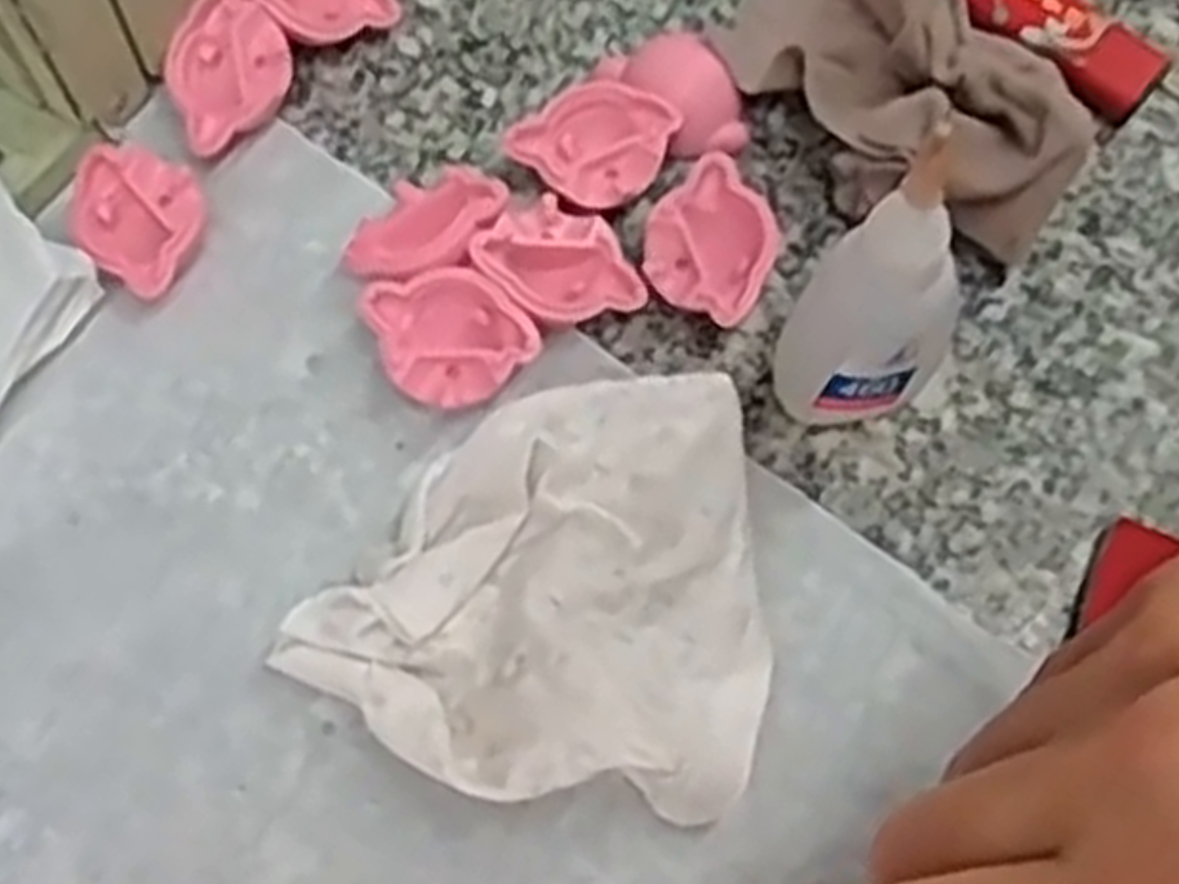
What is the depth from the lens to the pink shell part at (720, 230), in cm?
32.8
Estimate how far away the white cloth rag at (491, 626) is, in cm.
29.9
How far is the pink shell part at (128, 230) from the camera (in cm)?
33.1
